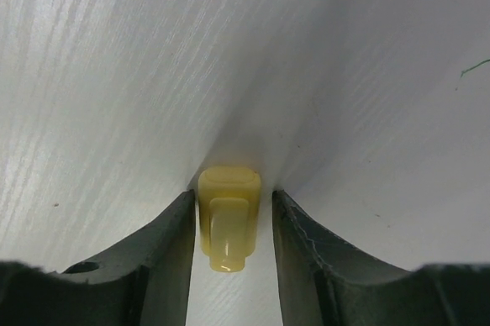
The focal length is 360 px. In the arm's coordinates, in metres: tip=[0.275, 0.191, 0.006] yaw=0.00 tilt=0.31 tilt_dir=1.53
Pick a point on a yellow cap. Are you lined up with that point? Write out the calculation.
Yellow cap: at (229, 184)
Going straight down, the gripper lands at: (232, 197)
Error right in the image: about -0.001 m
Error up in the image: about 0.014 m
Image right, in the arm's axes = (cos(yaw), sin(yaw)) = (cos(0.00), sin(0.00)) = (1.000, 0.000)
Image up, in the arm's axes = (-sin(yaw), cos(yaw)) = (0.000, 1.000)
Move = error right * image right + error up * image up = -0.001 * (1.000, 0.000) + 0.014 * (0.000, 1.000) = (-0.001, 0.014) m
Goal = tip + move = (0.275, 0.191) + (-0.001, 0.014) = (0.274, 0.205) m
Length of the move = sqrt((-0.001)^2 + 0.014^2) = 0.014 m
Lined up (within 0.02 m)? 0.014 < 0.02, so yes
